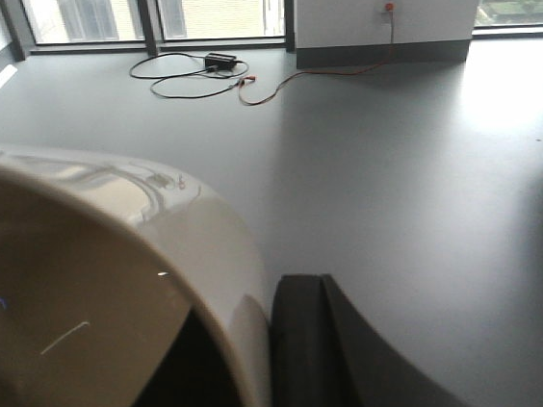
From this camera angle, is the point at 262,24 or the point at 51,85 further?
the point at 262,24

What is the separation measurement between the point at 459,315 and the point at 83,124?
71.48 inches

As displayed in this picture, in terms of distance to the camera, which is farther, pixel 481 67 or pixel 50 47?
pixel 50 47

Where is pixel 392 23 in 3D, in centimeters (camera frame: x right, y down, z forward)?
(62.2, -93.1, 242.7)

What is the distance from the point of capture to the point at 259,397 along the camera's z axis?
0.296 feet

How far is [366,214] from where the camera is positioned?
5.364 feet

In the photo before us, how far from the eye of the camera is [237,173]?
1.86 metres

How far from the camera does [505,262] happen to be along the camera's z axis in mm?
1436

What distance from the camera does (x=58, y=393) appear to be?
17.7 cm

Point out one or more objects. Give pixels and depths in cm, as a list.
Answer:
- white bin [102, 282]: 17.6 cm

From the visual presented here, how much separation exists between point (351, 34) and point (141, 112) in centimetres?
116.1

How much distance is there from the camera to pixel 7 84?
264.4cm

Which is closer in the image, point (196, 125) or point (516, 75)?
point (196, 125)

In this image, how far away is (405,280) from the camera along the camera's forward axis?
140.3 cm

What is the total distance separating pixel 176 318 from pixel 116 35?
3060 millimetres

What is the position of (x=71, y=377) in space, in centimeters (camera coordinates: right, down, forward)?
(-7.3, 6.4, 17.8)

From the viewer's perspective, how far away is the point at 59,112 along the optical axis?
2.35 meters

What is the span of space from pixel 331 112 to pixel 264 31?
95.0cm
